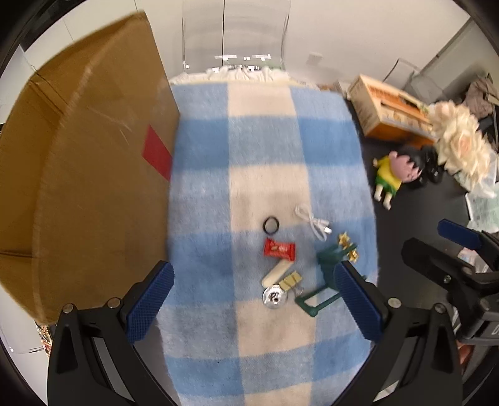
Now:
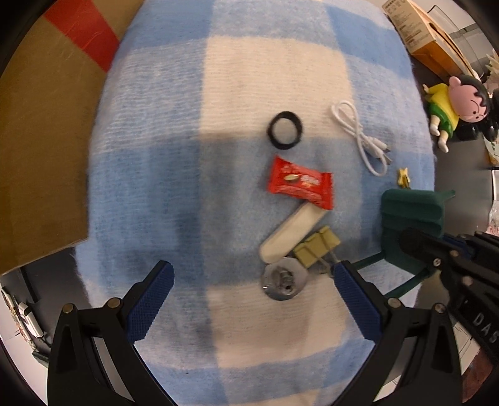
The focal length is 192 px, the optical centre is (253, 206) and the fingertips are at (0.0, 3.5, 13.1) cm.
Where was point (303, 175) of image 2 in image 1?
[280, 246]
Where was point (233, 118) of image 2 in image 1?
[246, 220]
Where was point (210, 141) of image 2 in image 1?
[236, 232]
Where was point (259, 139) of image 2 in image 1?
[259, 230]
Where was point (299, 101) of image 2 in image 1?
[278, 207]
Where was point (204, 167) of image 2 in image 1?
[234, 244]
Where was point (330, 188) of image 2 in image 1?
[294, 251]
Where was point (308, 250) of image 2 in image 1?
[285, 282]
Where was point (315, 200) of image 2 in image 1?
[286, 258]
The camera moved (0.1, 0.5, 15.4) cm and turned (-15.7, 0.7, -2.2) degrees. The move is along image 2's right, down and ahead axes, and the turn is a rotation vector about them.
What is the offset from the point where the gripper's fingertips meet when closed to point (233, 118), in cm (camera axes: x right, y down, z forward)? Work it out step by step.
In image 1: (246, 220)
Lens distortion: too large to triangulate
Depth by eye ≈ 12.4 cm
Right of the camera ≈ -1.4 cm
Down from the camera ≈ -6.1 cm
Offset = (right, down, depth) - fingertips = (-1.4, -6.1, 12.4) - (0.0, 3.5, 13.1) = (-1.4, -9.6, -0.7) cm
Between the fingers? no
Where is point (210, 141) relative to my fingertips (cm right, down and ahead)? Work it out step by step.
In image 1: (236, 232)
Lens distortion: too large to triangulate
Depth by eye ≈ 12.3 cm
Right of the camera ≈ -3.0 cm
Down from the camera ≈ -4.4 cm
Offset = (right, down, depth) - fingertips = (-3.0, -4.4, 12.3) - (0.0, 3.5, 13.1) = (-3.0, -7.9, -0.8) cm
Between the fingers? no
